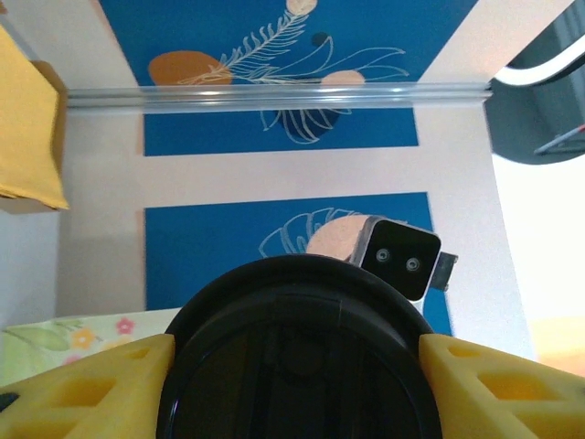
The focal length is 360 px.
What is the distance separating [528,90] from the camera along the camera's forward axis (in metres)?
2.395

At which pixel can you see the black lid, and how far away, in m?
(297, 358), 0.083 m

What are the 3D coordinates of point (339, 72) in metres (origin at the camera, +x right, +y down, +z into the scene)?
(0.100, -0.314, 0.770)

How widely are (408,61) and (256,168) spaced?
0.395 metres

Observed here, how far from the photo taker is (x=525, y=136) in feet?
7.460

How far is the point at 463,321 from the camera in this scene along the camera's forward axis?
2.508 ft

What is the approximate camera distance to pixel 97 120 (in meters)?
0.746

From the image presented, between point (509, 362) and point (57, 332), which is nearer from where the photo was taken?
point (509, 362)

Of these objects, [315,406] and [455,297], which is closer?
[315,406]

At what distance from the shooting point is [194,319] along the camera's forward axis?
99 mm

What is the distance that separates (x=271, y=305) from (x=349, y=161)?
2.460 feet

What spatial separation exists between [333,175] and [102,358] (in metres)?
0.741

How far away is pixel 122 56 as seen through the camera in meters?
0.649

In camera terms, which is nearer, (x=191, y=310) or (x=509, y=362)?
(x=509, y=362)

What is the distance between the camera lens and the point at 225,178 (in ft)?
2.487

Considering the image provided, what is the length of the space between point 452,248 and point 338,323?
794 millimetres

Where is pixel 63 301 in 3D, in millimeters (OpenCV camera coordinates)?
(-423, 152, 657)

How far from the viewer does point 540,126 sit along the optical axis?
232.1cm
